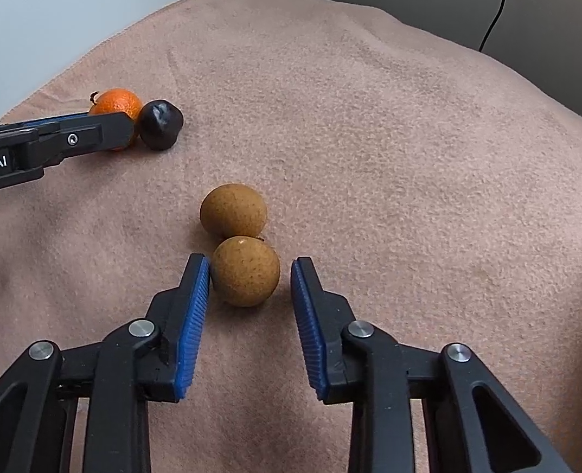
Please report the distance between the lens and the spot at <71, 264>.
About 13.5 cm from the camera.

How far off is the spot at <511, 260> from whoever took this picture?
About 12.6 cm from the camera.

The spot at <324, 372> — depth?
Around 7.6 cm.

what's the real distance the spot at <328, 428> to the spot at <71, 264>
Roughly 13.3 cm.

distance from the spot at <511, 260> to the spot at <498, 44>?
That's roughly 28.7 cm.

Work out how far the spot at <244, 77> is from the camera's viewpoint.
The camera is 19.0 cm from the spot at <244, 77>.

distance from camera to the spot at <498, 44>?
Close to 26.8 cm.

